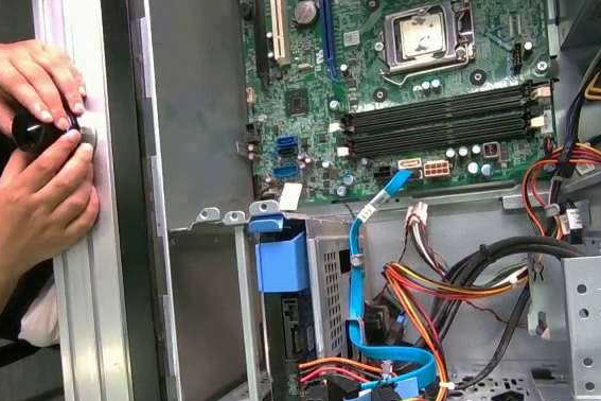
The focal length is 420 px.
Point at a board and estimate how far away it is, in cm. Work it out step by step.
Location: (508, 9)
Edges: (248, 97), (546, 79)
Apparent size = √((546 - 248)² + (97 - 79)²) = 299 px
Real size ≈ 24.2 cm
Depth = focal length · real size / apparent size = 420 · 24.2 / 299 = 34.0 cm
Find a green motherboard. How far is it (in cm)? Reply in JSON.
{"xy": [425, 77], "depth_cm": 33.3}
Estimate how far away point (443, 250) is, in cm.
34.1
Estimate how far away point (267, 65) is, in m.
0.37
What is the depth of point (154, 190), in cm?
23.2
